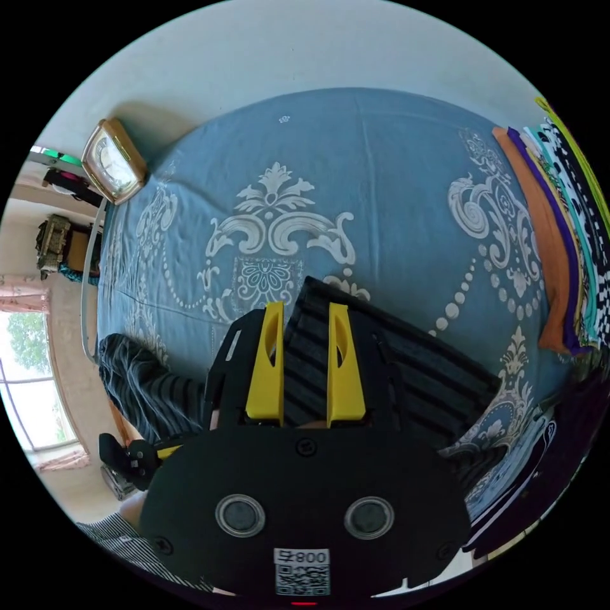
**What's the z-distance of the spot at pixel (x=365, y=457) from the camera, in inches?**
About 1.6 inches

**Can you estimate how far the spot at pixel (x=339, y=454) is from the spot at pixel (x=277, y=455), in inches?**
About 0.7 inches

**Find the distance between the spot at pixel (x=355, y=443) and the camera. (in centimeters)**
About 4.5 centimeters

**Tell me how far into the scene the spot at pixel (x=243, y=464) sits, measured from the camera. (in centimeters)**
About 3.9 centimeters

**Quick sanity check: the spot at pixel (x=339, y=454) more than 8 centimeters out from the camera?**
Nope

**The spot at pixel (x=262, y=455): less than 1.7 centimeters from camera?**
Nope

